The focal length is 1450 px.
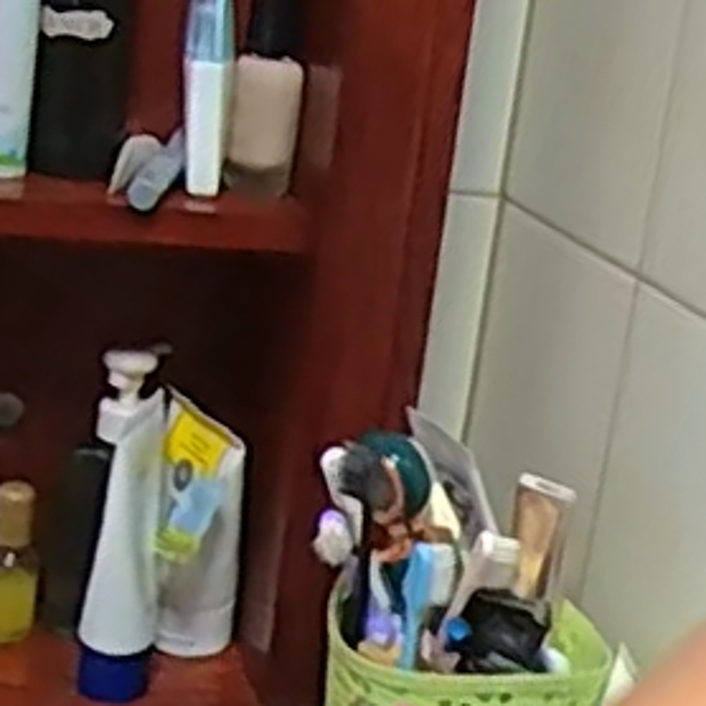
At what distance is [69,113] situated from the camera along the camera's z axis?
2.299 feet

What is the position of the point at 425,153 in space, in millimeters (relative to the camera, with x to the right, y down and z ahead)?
(34, -94, 679)

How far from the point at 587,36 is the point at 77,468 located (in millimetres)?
346

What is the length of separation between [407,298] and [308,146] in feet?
0.289

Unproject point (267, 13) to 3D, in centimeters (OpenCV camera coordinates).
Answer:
(-4.2, -16.7, 70.3)

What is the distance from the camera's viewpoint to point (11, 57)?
0.668 meters

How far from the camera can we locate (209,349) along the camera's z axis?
0.851m

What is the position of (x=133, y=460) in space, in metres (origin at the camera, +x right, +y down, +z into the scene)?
(-0.106, 0.051, 0.706)

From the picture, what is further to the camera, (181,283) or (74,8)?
(181,283)

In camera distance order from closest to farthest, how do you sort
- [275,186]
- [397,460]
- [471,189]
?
1. [397,460]
2. [275,186]
3. [471,189]

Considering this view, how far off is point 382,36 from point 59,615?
347 millimetres

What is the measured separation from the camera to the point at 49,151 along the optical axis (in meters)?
0.703

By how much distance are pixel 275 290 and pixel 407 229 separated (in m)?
0.181

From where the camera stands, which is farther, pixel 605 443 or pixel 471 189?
pixel 471 189

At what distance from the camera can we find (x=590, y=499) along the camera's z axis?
0.707 metres

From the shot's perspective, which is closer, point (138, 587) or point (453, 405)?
point (138, 587)

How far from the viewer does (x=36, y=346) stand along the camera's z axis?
77.1 centimetres

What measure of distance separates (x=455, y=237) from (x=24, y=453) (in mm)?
262

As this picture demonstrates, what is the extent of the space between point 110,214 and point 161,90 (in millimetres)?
102

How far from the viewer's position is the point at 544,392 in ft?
2.560

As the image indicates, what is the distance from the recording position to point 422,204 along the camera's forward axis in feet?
2.244

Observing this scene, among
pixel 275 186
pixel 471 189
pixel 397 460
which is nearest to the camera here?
pixel 397 460

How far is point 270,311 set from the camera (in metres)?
0.859
